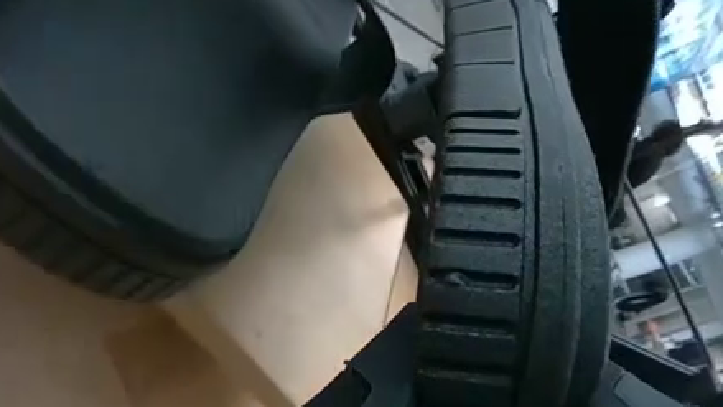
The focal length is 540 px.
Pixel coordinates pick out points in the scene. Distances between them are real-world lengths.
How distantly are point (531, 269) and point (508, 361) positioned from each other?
0.042 ft

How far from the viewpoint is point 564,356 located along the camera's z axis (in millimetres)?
62

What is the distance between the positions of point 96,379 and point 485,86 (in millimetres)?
161

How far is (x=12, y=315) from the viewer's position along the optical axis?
0.168 m

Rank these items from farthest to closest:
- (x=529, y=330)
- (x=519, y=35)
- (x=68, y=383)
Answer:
1. (x=68, y=383)
2. (x=519, y=35)
3. (x=529, y=330)

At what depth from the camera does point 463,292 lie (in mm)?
68

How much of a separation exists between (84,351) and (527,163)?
16.4 cm

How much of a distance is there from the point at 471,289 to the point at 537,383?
0.014m

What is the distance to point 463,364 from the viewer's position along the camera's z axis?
6.3 cm

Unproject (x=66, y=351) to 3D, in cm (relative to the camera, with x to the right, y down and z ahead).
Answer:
(-9.3, 4.7, 17.6)

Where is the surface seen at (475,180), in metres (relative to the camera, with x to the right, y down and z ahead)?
(0.017, -0.003, 0.077)

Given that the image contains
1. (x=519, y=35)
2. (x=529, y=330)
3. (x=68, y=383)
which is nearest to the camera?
(x=529, y=330)

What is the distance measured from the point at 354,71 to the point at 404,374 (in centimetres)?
22.4

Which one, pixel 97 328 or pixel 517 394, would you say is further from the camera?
pixel 97 328

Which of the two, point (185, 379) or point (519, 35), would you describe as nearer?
point (519, 35)

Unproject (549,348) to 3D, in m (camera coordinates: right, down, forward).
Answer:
(0.023, 0.018, 0.062)

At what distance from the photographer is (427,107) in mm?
440

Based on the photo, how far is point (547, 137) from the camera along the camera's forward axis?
0.078 meters

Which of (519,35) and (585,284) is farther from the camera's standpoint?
(519,35)

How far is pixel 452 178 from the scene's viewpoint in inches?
3.07

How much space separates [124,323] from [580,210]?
0.176 metres

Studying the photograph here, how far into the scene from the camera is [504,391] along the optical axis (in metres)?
0.061

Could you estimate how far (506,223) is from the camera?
0.234ft
